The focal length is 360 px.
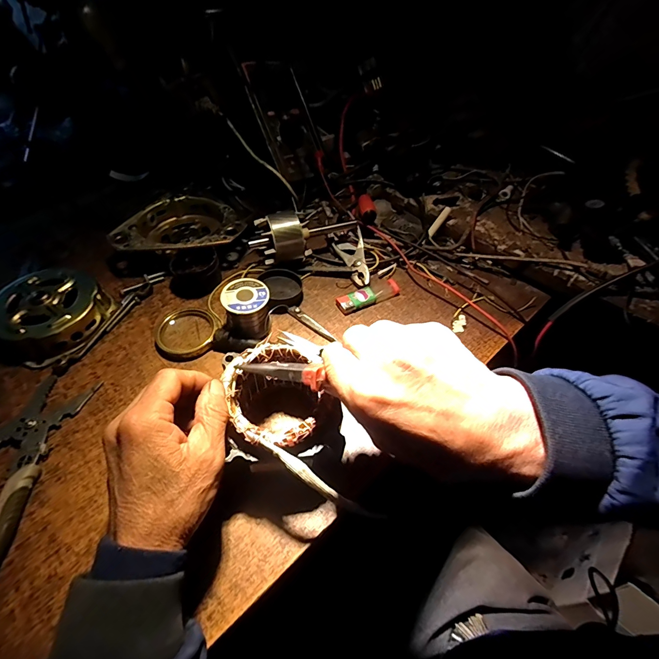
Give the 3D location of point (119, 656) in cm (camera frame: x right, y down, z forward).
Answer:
(-10.9, 16.8, 18.3)

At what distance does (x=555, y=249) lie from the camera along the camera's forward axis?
48.7 centimetres

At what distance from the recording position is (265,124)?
0.538 m

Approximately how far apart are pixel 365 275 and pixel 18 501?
1.347 feet

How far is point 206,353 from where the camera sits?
1.306 feet

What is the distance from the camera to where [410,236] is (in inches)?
20.29

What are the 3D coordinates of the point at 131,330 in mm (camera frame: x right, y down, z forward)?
(-230, 1, 411)

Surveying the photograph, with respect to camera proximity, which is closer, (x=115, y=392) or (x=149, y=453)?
(x=149, y=453)

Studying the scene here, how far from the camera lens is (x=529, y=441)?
0.678 feet

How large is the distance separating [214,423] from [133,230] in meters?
0.338

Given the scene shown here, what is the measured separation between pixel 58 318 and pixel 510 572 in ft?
2.188

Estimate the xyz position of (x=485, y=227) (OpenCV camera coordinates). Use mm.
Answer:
(219, -146, 519)

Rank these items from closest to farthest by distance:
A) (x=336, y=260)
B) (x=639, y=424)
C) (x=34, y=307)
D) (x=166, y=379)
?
(x=639, y=424) → (x=166, y=379) → (x=34, y=307) → (x=336, y=260)

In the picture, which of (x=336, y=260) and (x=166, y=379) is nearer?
(x=166, y=379)

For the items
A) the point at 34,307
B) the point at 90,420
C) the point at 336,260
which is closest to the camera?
the point at 90,420

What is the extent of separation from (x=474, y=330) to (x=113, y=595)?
0.408m

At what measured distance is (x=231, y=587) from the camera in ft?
0.890

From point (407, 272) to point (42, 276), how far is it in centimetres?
45.2

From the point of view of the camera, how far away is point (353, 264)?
48.5 cm

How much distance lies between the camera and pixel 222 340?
39.1cm

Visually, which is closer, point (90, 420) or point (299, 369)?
point (299, 369)

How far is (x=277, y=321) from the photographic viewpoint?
0.434m

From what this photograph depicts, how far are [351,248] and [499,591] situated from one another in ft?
1.646
